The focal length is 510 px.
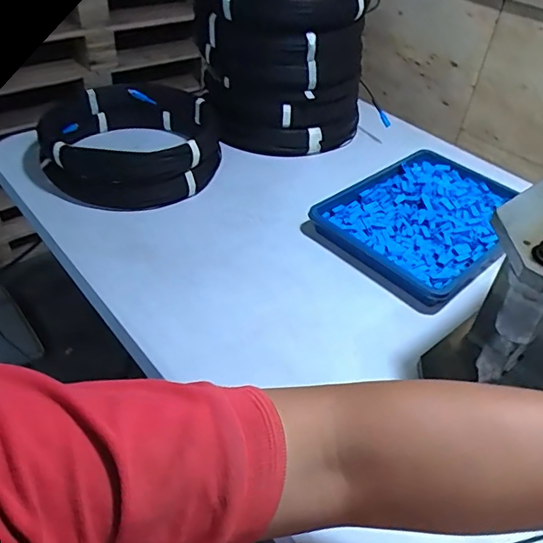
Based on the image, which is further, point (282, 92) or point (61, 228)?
point (282, 92)

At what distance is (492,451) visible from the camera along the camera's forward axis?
0.275 meters

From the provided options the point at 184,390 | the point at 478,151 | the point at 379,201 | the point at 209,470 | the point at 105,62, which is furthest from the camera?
the point at 105,62

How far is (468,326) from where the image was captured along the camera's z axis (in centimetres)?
62.4

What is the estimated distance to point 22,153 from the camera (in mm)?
805

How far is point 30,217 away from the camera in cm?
76.8

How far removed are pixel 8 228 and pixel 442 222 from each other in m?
1.285

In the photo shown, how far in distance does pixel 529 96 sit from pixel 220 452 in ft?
3.281

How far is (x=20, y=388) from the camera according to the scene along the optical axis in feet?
0.784

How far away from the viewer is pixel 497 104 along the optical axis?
103.3 cm

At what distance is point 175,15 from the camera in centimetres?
139.5

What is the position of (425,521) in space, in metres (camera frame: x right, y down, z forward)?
(0.089, 0.144, 0.296)

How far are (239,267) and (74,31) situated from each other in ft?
2.902

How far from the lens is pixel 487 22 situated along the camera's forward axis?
98.6cm

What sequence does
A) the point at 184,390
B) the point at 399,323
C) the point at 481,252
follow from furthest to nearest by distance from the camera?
the point at 481,252 > the point at 399,323 > the point at 184,390

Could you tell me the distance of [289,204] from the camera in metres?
0.818

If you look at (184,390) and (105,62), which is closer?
(184,390)

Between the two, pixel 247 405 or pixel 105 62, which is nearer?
pixel 247 405

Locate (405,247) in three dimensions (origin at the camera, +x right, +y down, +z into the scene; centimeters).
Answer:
(19.6, -3.6, 75.0)

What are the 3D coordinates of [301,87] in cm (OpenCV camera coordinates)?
(4.9, -30.4, 84.5)

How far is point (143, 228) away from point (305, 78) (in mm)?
361

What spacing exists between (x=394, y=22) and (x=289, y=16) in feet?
1.384

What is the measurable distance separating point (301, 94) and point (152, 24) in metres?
0.712
